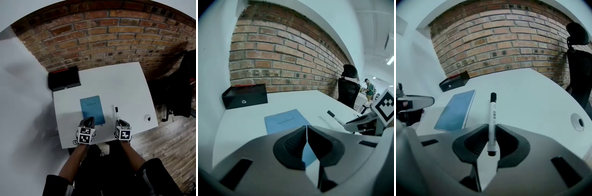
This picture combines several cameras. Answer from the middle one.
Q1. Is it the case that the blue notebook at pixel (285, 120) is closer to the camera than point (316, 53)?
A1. yes

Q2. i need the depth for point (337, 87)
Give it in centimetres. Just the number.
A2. 102.1

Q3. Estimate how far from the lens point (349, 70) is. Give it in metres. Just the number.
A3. 0.546

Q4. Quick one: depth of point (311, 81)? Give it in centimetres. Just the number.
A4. 60.0

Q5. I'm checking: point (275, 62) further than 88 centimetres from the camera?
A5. no

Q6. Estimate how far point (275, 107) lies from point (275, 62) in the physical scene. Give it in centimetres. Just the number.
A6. 30.2

